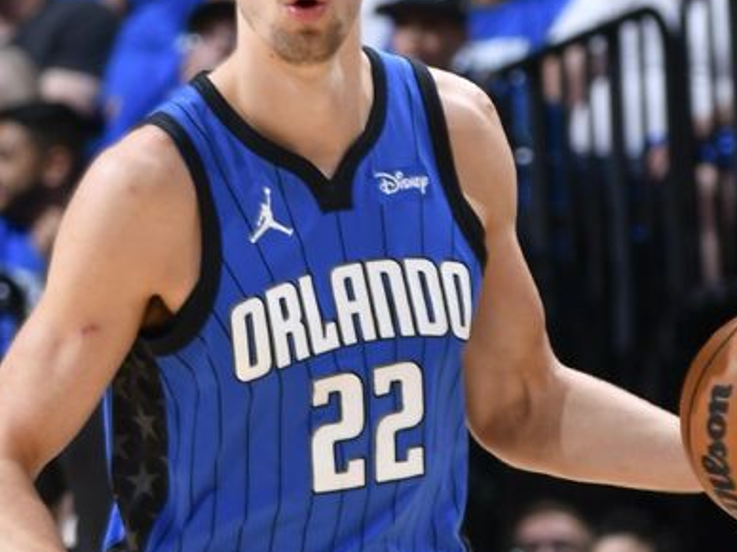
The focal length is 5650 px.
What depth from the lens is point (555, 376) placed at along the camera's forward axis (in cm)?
861

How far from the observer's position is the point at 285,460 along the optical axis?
781 cm

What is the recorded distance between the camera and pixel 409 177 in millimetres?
8136

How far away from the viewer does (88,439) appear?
464 inches

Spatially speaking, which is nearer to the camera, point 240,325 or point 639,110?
point 240,325

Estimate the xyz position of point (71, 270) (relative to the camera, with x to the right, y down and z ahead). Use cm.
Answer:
(-40, -1, 765)

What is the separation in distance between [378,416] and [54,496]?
5.01 m

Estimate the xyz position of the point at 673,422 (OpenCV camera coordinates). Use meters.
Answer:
(0.46, 0.22, 8.48)

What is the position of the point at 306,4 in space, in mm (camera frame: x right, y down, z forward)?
(-86, -379, 7891)

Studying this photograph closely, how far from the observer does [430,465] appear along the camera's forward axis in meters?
8.00

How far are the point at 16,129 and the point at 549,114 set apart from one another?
2.61 m

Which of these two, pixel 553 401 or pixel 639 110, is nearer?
pixel 553 401

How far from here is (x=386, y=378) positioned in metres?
7.92

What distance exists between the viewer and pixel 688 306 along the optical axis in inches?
687

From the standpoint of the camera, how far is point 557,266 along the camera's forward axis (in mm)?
17824

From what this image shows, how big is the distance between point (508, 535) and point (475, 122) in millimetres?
9592

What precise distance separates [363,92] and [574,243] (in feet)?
31.4

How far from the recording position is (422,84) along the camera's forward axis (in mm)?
8411

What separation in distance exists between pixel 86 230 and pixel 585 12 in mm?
11753

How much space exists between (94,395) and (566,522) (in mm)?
9693
